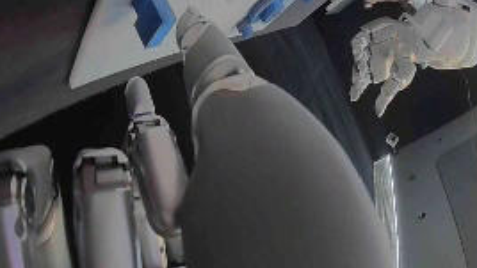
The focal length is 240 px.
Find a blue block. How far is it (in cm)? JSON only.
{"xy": [155, 18], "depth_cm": 12.2}
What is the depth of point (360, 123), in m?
2.406
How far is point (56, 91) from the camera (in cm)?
16.8
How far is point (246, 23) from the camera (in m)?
0.309
